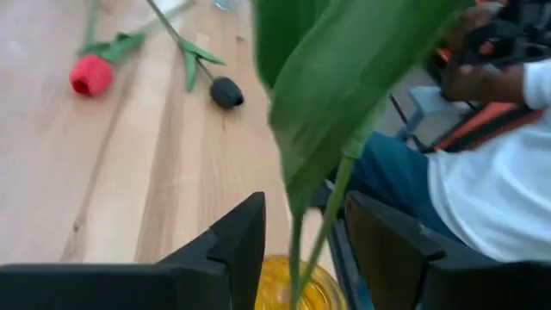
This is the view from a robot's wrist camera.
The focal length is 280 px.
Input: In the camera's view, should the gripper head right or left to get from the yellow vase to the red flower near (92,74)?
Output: Left.
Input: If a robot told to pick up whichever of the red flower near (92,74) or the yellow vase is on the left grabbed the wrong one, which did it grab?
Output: The yellow vase.
